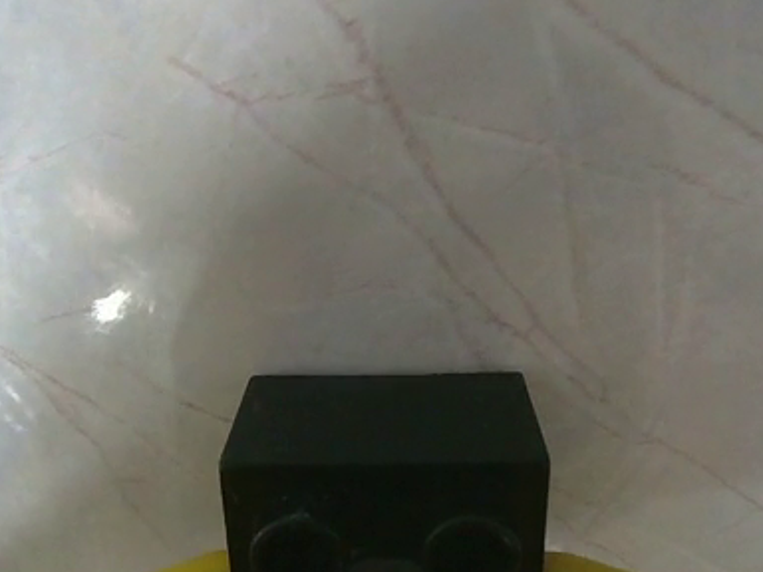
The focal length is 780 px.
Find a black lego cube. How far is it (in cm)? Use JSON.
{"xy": [386, 497], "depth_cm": 7.7}
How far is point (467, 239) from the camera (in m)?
0.087
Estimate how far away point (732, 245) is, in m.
0.087
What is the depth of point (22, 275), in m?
0.089
